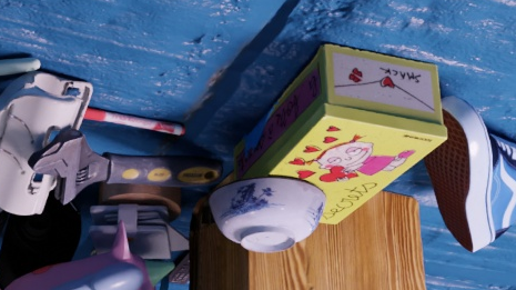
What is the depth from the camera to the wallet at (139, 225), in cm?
115.6
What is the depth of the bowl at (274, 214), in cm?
99.0
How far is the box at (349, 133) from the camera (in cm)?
96.7
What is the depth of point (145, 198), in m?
1.14
